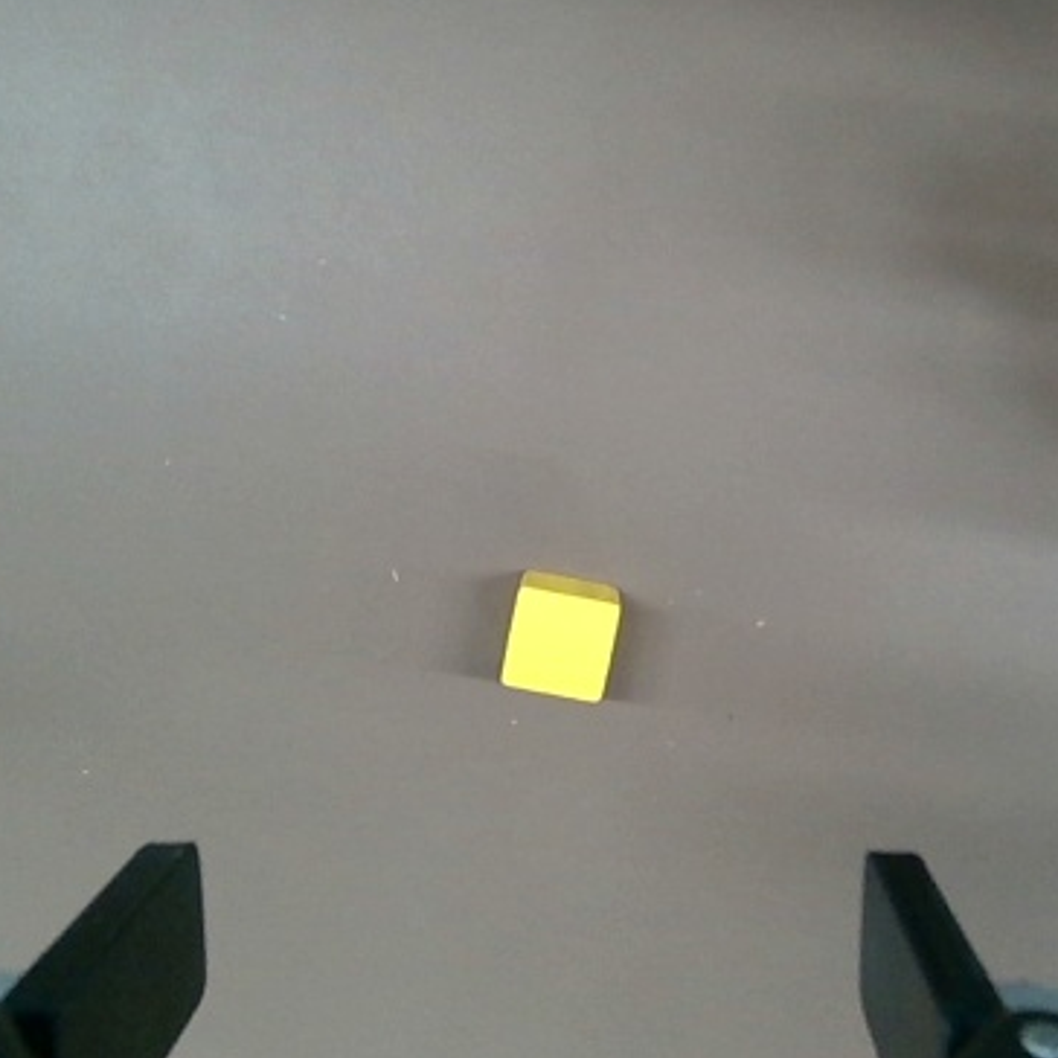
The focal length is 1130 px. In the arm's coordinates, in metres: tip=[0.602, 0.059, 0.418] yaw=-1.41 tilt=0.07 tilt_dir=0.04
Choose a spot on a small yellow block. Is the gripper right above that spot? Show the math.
Small yellow block: at (562, 637)
Where the gripper would land: (582, 547)
Error right in the image ≈ -0.009 m
Error up in the image ≈ -0.038 m
Image right, in the arm's axes = (cos(yaw), sin(yaw)) = (cos(-1.41), sin(-1.41)) = (0.160, -0.987)
Image up, in the arm's axes = (-sin(yaw), cos(yaw)) = (0.987, 0.160)
Move = error right × image right + error up × image up = -0.009 × (0.160, -0.987) + (-0.038) × (0.987, 0.160) = (-0.039, 0.003) m
New position = tip + move = (0.602, 0.059) + (-0.039, 0.003) = (0.563, 0.062) m
Distance to move = √((-0.039)² + 0.003²) = 0.039 m
Lined up (within 0.02 m)? 0.039 ≥ 0.02, so no
